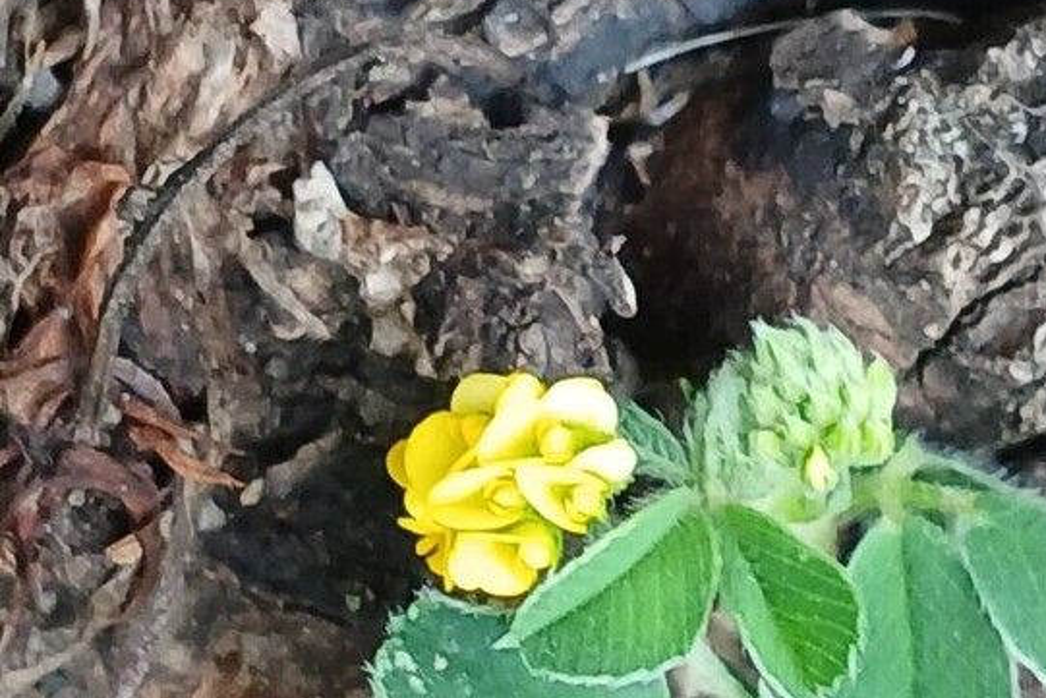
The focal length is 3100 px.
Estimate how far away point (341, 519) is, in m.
0.09
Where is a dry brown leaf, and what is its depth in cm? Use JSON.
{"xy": [97, 240], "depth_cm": 8.8}
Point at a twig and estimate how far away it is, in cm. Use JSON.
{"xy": [159, 217], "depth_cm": 8.7}
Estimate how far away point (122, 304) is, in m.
0.09
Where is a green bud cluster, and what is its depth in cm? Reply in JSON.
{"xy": [793, 420], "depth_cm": 7.7}
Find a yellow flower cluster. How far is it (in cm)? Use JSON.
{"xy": [509, 478], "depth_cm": 8.0}
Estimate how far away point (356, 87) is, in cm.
8.7
